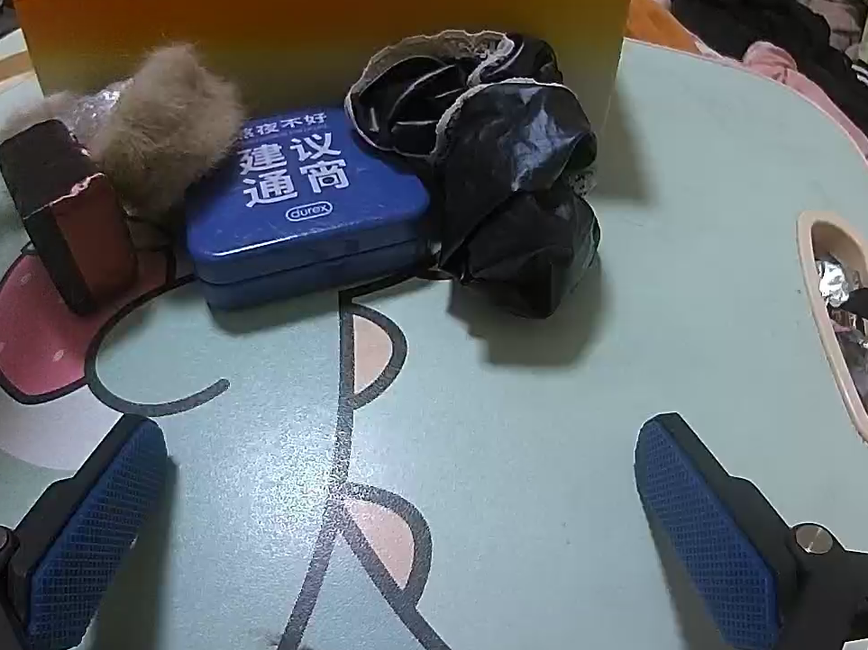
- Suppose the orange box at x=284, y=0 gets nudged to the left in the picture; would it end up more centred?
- No
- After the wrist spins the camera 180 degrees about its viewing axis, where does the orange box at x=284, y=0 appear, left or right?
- Right
